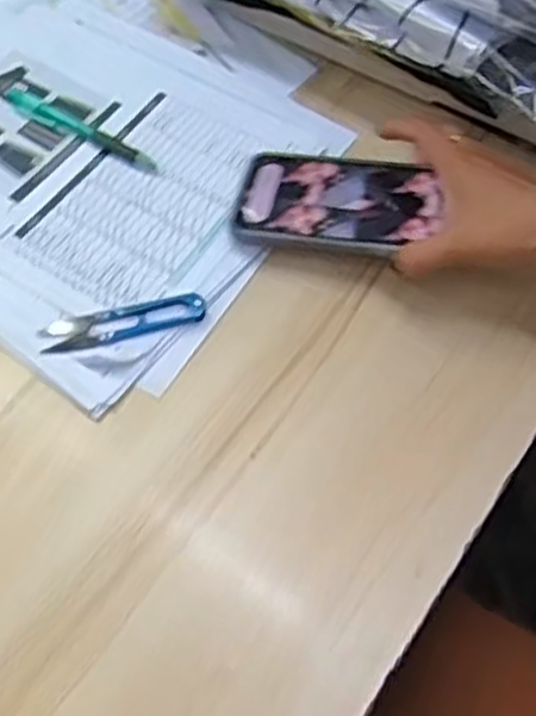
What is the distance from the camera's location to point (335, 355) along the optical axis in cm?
55.2

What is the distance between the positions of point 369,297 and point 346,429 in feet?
0.314

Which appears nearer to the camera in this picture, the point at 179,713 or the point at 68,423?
the point at 179,713

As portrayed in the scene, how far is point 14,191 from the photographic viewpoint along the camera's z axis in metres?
0.602

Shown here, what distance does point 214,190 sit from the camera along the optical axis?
1.979 ft

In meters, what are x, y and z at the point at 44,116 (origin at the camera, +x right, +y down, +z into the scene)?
(-0.166, -0.180, 0.634)

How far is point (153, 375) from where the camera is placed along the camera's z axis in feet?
1.747

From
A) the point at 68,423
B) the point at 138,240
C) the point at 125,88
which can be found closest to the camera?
the point at 68,423

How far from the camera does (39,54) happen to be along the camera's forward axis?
0.677 m

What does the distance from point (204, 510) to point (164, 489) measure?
0.026 metres

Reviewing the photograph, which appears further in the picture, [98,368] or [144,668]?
[98,368]

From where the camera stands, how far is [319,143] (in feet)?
2.094

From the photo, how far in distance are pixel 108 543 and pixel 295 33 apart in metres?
0.416

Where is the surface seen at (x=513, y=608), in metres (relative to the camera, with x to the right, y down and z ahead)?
(0.325, 0.328, 1.174)

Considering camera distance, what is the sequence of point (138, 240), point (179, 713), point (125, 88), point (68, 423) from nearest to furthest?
point (179, 713) < point (68, 423) < point (138, 240) < point (125, 88)

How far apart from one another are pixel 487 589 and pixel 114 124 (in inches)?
32.19

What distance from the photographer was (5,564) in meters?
0.471

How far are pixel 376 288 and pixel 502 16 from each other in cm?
19.0

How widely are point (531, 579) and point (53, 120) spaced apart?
2.819 feet

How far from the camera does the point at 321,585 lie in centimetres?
47.7

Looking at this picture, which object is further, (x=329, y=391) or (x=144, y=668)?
(x=329, y=391)

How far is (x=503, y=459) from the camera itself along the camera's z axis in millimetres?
513

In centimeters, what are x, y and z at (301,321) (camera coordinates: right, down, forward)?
(2.2, -2.5, 57.0)
